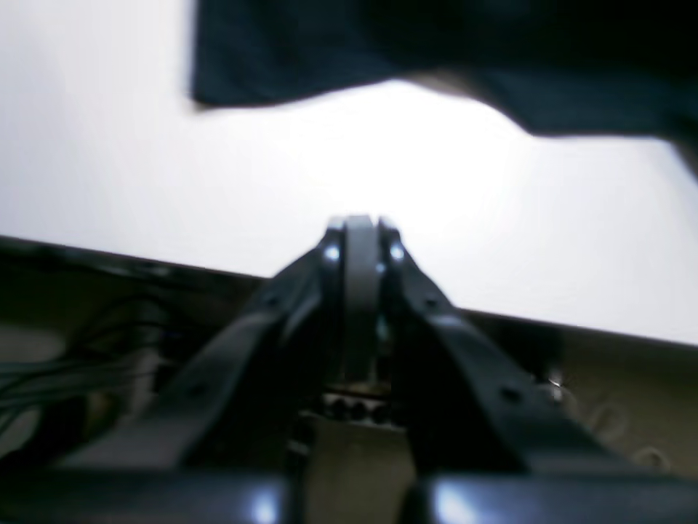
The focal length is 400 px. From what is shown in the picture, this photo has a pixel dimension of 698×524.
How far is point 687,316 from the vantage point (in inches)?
6.47

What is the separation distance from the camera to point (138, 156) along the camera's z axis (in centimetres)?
21.7

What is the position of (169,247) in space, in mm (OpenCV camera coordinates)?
(-92, -8, 202)

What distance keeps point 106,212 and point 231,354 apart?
0.19m

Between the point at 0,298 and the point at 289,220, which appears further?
the point at 0,298

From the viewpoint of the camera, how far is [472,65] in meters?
0.20

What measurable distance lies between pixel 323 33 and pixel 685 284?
212 millimetres

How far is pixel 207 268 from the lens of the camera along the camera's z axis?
0.20 meters

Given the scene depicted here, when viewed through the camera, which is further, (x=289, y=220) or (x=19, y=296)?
(x=19, y=296)

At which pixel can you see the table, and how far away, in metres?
(97, 145), 0.222 metres

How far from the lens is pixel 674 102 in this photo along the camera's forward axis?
0.18 meters

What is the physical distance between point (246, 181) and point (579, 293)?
0.546ft

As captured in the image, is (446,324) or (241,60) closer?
(446,324)

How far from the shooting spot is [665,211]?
0.572 ft

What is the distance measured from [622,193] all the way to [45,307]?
116.6 cm

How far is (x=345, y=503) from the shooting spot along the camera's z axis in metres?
0.83

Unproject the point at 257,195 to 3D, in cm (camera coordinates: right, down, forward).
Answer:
(-4.6, -3.4, 20.2)

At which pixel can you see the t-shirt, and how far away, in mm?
[532,59], 195 mm

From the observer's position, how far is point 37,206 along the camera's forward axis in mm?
218
